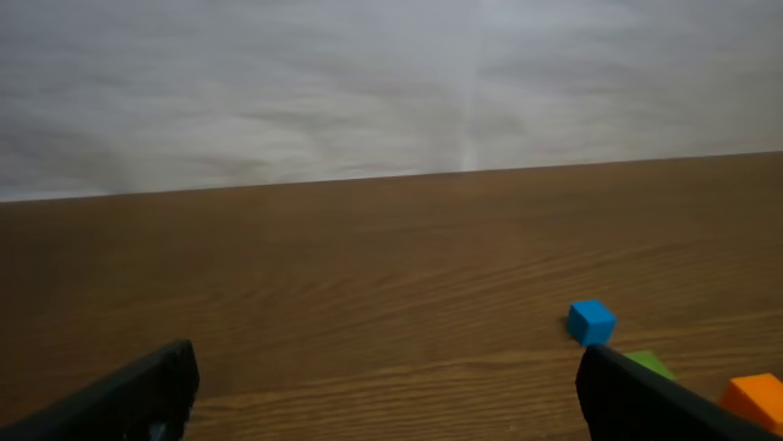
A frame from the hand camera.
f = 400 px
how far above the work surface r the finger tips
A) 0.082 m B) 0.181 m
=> B
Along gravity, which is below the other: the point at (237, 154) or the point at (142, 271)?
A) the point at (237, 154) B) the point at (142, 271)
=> B
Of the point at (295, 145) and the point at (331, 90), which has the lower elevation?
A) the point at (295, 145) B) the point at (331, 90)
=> A
